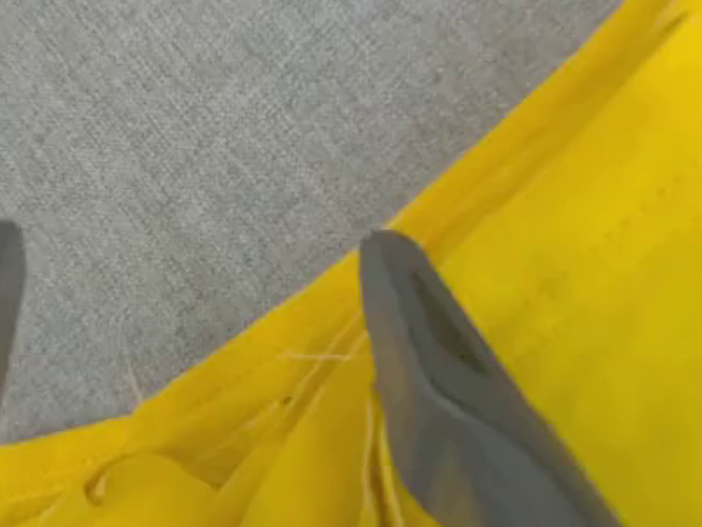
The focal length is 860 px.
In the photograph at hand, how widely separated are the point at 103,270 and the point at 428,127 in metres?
0.064

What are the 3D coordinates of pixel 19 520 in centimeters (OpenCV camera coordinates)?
(-6.2, 4.9, 15.8)

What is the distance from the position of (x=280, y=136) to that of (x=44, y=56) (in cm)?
5.1

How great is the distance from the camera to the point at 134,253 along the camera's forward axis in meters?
0.155

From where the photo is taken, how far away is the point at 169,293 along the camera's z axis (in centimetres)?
15.4

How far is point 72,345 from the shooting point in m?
0.159

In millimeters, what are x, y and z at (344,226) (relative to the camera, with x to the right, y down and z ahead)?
(-1, -6, 149)

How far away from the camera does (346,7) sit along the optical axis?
0.486 ft

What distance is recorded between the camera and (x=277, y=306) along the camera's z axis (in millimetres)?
151

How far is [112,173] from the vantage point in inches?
6.12

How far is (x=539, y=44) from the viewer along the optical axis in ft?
0.475

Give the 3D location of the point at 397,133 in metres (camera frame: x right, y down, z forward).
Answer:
(0.008, -0.022, 0.148)

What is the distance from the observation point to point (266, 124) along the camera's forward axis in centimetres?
15.1

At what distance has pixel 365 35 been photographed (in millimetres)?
148
